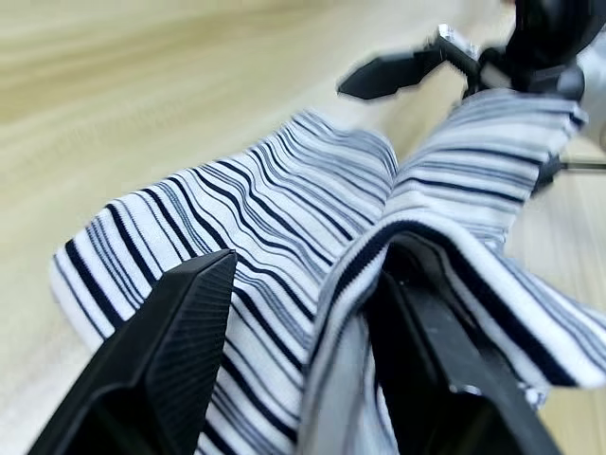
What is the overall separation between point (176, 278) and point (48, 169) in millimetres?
124

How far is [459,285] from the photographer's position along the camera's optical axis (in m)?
0.07

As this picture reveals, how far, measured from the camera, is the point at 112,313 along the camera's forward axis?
4.45 inches

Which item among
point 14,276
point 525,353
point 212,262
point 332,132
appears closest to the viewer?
point 525,353

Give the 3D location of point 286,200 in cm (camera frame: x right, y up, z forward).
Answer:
(-1.2, 2.6, 17.8)

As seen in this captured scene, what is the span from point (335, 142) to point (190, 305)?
0.643ft

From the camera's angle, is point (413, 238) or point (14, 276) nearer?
point (413, 238)

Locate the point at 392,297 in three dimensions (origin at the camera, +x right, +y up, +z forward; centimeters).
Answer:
(2.1, -1.3, 6.9)

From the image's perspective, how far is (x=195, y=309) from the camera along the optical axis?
0.07 m

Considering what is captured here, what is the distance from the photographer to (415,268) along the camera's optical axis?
74 millimetres

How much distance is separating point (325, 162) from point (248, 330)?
0.14 metres

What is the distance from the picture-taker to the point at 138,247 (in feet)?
0.42

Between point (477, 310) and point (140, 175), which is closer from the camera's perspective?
point (477, 310)

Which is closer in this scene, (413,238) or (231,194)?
(413,238)

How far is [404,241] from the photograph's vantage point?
0.08 metres

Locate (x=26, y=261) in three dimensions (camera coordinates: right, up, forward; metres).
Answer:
(-0.113, -0.007, 0.115)

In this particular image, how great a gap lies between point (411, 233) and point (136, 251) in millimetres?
116

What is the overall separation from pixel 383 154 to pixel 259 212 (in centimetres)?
13.0

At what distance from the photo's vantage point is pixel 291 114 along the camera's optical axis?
0.24 meters

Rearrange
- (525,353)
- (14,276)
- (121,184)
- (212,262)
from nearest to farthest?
(525,353) < (212,262) < (14,276) < (121,184)

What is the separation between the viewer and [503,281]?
2.63 inches

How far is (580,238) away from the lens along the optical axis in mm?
302
